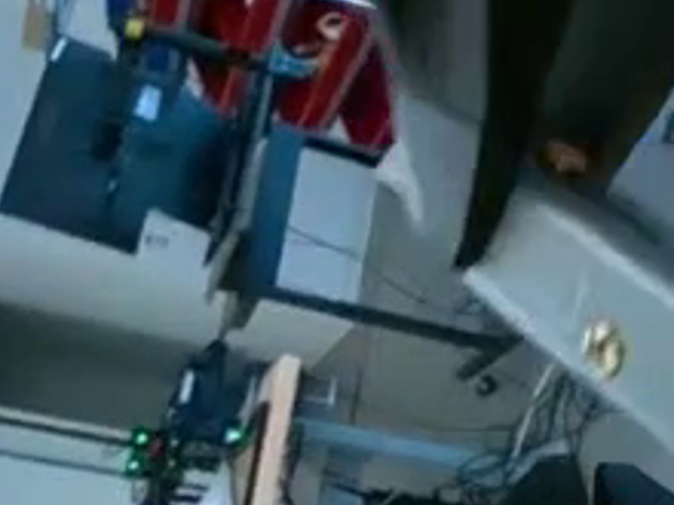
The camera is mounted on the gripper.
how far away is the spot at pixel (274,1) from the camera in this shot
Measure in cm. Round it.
332 cm.

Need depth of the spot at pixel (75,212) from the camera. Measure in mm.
It's 2630 mm away.

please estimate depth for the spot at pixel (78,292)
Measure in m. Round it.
Depth: 3.86 m.

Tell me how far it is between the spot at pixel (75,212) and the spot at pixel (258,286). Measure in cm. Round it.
They're about 48 cm apart.

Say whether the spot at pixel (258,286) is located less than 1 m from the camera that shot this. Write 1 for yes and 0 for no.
0

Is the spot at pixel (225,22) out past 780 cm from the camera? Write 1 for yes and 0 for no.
0

